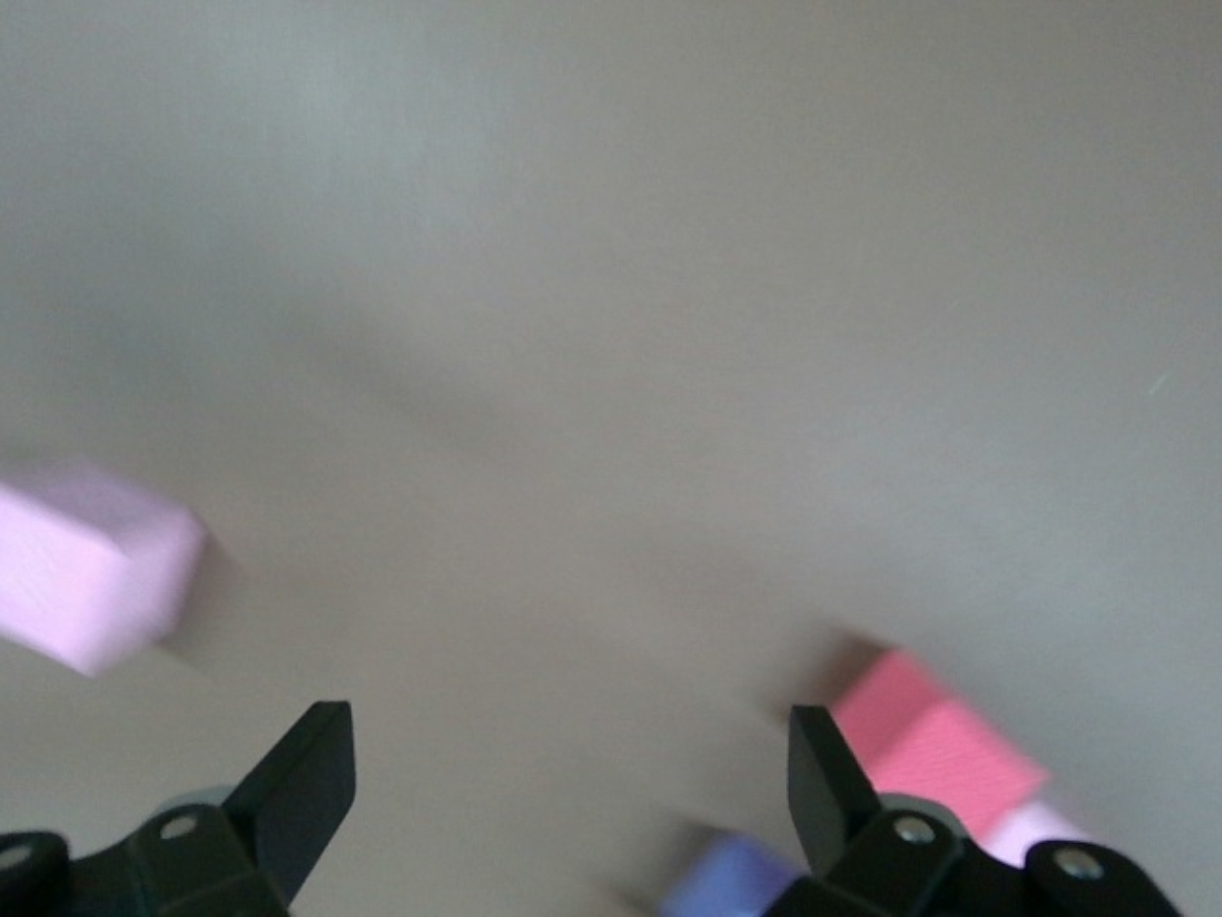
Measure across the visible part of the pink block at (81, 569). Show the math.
Real span ~ 8.6 cm
Opposite edges: (45, 654), (120, 478)
Span in the image = sqrt((120 - 45)**2 + (654 - 478)**2) = 191 px
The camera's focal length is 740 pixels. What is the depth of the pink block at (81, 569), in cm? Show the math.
Distance = focal length * real span / span in the image = 740 * 8.6 / 191 = 33.3 cm
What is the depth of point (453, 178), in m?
0.354
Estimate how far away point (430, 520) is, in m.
0.377
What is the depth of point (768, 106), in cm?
34.8
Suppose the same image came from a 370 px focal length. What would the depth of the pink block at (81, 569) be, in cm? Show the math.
Distance = focal length * real span / span in the image = 370 * 8.6 / 191 = 16.7 cm
